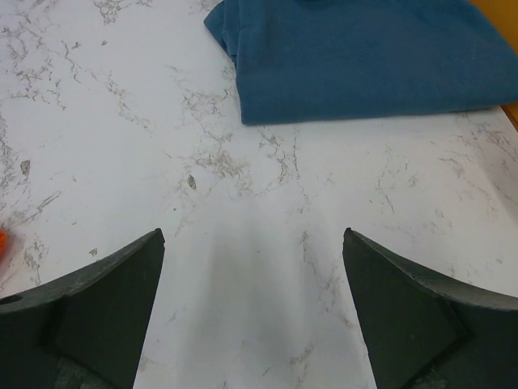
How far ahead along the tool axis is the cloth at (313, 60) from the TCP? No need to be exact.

187 mm

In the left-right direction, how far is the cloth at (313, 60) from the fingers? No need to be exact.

Right: 52 mm

